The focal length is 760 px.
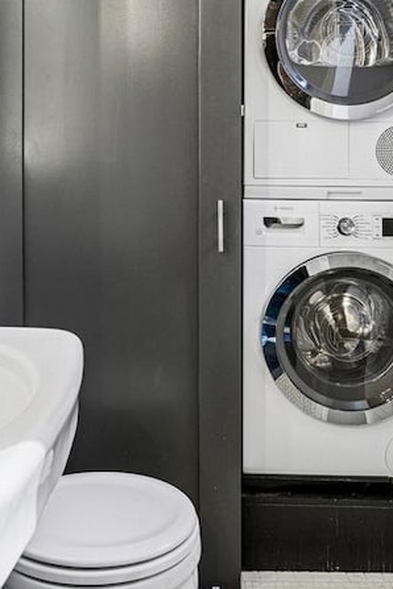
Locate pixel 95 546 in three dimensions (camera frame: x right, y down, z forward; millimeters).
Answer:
(-204, 501, 1572)

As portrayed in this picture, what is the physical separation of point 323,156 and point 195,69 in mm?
487

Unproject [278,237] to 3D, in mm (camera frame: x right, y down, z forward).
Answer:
(256, -181, 2377)

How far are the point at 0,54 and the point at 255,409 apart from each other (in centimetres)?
133

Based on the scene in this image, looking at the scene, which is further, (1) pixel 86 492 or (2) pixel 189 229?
(2) pixel 189 229

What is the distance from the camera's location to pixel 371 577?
2409 mm

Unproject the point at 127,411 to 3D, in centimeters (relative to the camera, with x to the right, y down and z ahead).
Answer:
(-21, 35, 232)

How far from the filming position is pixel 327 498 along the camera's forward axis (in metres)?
2.42

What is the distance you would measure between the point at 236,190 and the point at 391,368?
29.6 inches

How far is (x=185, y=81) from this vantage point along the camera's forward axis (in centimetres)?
219

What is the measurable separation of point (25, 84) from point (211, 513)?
1.38 m

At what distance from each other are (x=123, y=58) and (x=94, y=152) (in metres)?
0.29

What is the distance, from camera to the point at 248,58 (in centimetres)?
230

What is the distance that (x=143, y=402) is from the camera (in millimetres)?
2314

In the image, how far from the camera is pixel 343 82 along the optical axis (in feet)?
7.52

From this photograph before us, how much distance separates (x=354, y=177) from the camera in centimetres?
235

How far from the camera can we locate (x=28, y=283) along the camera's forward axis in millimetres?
2262

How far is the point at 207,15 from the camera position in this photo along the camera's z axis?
7.02ft

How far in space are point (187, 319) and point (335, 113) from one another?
2.54 ft

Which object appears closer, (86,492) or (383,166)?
(86,492)

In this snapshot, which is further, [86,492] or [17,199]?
[17,199]
